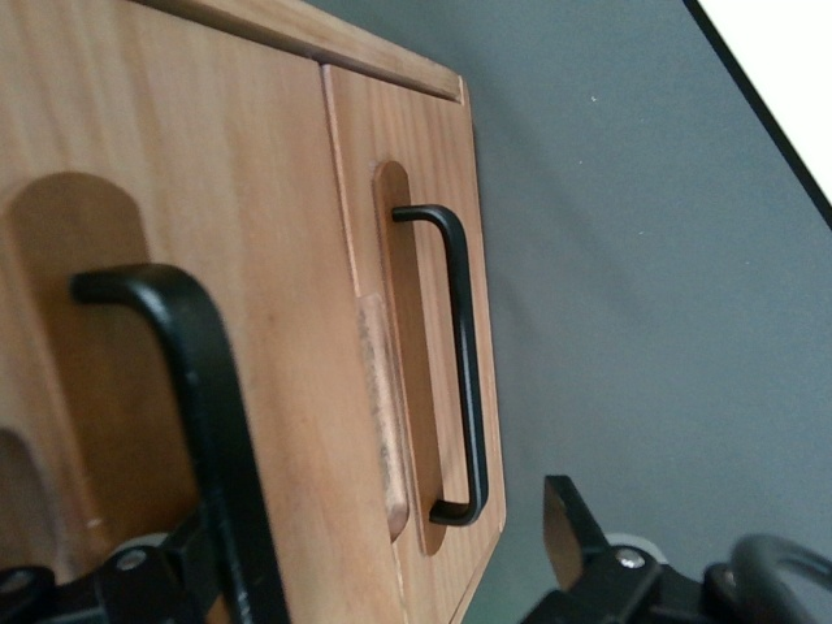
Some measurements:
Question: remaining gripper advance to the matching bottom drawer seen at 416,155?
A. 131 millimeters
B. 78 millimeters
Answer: A

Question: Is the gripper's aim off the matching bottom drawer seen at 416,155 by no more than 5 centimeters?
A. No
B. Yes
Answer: A

